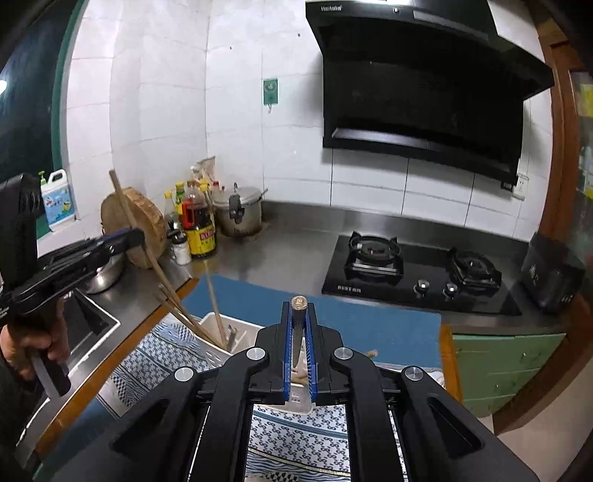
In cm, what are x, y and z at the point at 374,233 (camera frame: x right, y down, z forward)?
(35.2, -3.8, 100.5)

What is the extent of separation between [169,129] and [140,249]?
20.89 inches

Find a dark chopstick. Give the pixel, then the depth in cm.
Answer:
(298, 327), 11.5 cm

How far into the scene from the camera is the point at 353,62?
66.8 cm

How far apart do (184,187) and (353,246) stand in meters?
0.722

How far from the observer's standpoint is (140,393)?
0.997 feet

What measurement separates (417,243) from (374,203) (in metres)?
0.276

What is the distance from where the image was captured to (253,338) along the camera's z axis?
0.337 m

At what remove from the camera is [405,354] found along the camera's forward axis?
41.3 cm

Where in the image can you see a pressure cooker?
[240,214]

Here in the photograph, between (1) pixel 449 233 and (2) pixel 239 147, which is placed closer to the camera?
(1) pixel 449 233

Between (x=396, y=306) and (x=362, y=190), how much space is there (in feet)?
1.813

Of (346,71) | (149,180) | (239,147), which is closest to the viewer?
(346,71)

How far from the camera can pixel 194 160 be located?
1.015 meters

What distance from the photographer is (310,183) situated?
1027mm

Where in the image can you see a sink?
(90, 319)

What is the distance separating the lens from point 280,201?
1.089m

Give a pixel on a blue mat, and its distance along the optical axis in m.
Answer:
(371, 330), 0.479 m

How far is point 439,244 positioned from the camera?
3.014ft

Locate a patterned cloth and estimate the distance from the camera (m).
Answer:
(296, 431), 0.282 m

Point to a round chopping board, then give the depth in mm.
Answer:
(146, 218), 638 mm

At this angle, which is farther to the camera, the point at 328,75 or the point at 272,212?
the point at 272,212

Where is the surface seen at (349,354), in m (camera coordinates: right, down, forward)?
(0.019, 0.041, 0.075)
